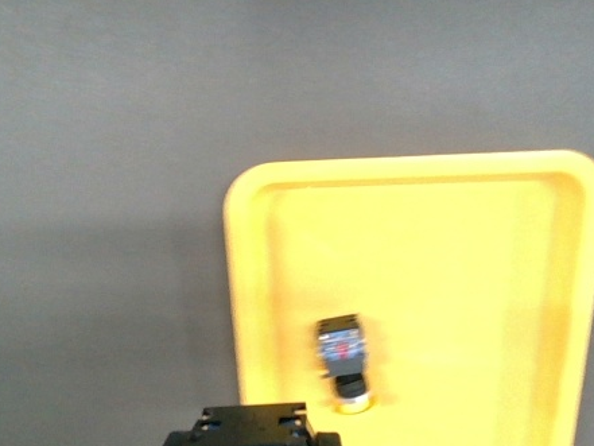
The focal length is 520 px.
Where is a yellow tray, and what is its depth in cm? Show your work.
Position in the image: (464, 256)
Opposite edges: (236, 344), (586, 344)
Apparent size = 586 − 236 = 350 px
True size ≈ 26.7 cm
Depth = focal length × true size / apparent size = 520 × 26.7 / 350 = 39.7 cm
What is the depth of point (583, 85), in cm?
35.7
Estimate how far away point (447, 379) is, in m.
0.44
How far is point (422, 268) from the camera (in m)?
0.41
